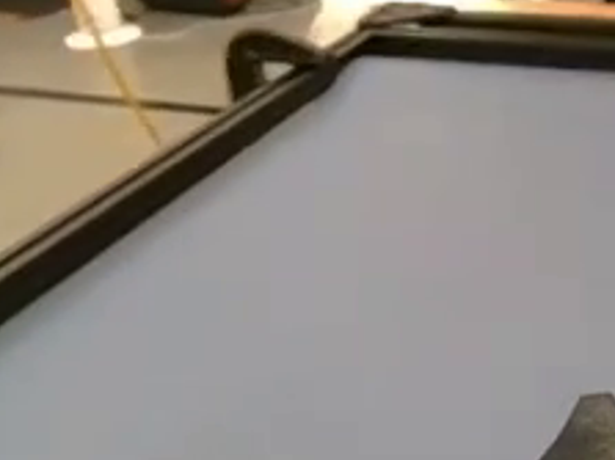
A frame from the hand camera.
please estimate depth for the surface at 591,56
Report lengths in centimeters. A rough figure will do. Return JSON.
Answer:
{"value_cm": 65}
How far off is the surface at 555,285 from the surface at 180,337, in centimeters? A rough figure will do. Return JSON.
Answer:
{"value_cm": 17}
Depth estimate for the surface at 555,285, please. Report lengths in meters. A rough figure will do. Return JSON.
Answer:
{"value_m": 0.41}
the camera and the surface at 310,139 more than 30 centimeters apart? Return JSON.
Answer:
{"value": true}
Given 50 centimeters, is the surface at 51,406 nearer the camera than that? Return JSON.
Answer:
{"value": true}
